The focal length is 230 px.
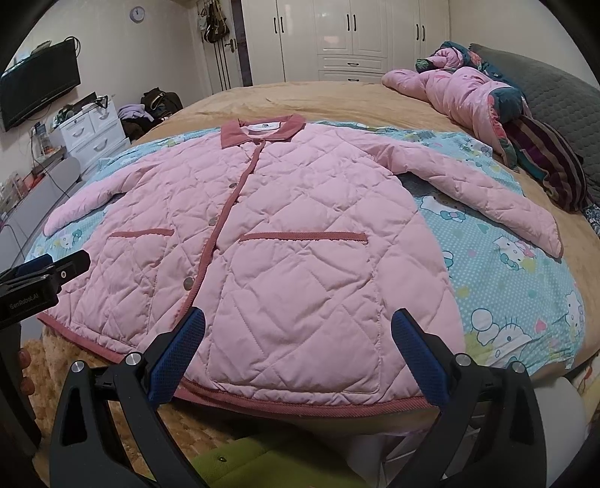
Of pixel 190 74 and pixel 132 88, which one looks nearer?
pixel 132 88

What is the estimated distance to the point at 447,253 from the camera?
0.838 ft

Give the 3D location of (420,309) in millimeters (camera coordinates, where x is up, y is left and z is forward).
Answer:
(-54, -105, 173)

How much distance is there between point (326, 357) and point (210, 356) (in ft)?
0.317

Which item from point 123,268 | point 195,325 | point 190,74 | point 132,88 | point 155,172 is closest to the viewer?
point 195,325

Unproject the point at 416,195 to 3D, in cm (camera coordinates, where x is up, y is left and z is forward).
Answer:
(8.7, -19.8, 34.6)

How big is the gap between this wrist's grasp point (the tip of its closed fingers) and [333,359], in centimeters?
6.1

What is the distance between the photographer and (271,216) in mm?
283

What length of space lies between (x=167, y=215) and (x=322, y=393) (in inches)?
12.39

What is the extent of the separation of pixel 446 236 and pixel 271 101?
3.372ft

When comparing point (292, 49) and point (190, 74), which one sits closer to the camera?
point (292, 49)

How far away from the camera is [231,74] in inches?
92.61

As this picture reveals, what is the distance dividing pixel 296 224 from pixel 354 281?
0.334ft

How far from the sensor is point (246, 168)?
0.405 meters

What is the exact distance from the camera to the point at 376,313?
0.583ft

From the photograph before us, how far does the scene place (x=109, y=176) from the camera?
50.0 centimetres

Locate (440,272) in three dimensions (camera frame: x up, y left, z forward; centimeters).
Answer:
(-2.6, -14.2, 19.9)

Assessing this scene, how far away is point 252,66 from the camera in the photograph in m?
2.045

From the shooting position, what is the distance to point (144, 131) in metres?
1.397

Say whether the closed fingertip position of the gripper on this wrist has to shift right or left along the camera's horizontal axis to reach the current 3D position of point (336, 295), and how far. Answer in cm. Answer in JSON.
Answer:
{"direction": "right", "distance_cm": 3.1}

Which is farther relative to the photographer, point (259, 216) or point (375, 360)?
point (259, 216)

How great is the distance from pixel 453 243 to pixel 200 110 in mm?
1264

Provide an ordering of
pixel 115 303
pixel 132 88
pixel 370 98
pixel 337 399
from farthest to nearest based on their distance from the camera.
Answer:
pixel 132 88
pixel 370 98
pixel 115 303
pixel 337 399

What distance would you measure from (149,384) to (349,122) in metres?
0.708

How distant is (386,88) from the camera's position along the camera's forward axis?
1.264 metres

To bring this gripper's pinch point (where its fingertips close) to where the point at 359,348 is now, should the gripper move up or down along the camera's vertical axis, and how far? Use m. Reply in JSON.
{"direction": "down", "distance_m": 0.042}

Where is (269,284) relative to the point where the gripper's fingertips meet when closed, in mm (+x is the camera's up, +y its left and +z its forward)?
(3, 28, 77)
